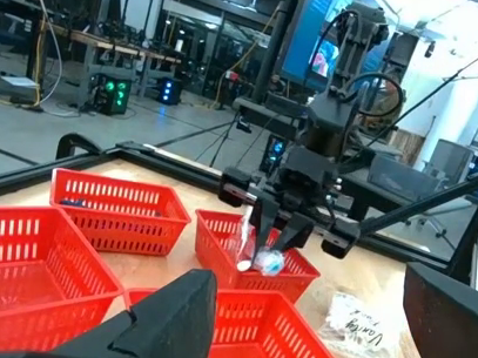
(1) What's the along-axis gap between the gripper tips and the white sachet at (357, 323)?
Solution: About 0.319 m
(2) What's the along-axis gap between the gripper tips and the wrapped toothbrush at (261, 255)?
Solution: About 0.282 m
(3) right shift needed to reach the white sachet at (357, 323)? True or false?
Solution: True
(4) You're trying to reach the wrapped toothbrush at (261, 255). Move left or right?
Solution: Left
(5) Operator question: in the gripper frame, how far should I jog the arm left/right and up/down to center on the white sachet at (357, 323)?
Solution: Right: 0.098 m, then down: 0.252 m
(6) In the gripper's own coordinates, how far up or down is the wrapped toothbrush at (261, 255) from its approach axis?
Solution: Down: 0.135 m
